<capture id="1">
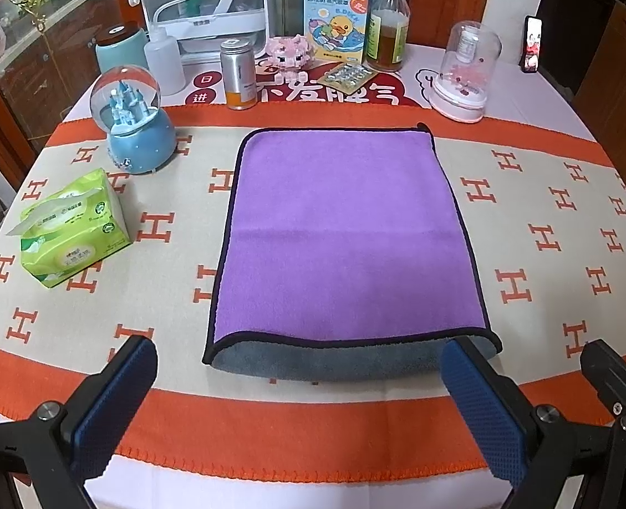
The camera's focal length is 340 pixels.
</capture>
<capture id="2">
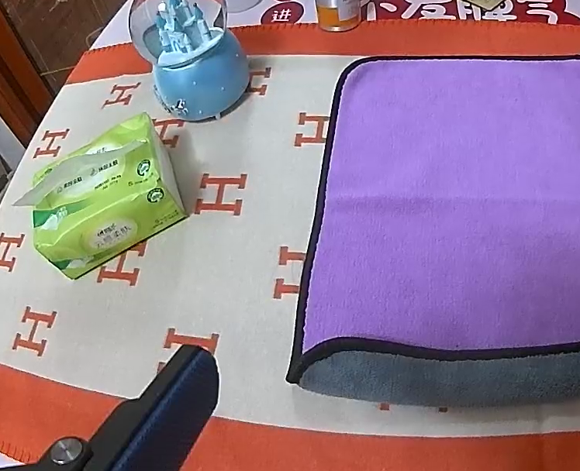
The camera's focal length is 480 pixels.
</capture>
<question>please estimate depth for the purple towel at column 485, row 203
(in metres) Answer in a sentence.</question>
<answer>From the lens, the purple towel at column 485, row 203 is about 0.358 metres away.</answer>
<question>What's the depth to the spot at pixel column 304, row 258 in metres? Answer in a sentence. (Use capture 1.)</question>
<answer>By my estimate, the spot at pixel column 304, row 258 is 0.367 metres from the camera.</answer>
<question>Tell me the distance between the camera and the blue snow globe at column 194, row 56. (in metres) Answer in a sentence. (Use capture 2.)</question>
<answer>The distance between the camera and the blue snow globe at column 194, row 56 comes out to 0.428 metres.</answer>
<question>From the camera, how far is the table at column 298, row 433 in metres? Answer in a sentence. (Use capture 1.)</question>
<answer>The image puts the table at column 298, row 433 at a depth of 0.278 metres.</answer>
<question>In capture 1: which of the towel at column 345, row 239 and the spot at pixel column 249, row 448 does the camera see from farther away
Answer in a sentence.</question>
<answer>Of the two, the towel at column 345, row 239 and the spot at pixel column 249, row 448, the farther is the towel at column 345, row 239.</answer>
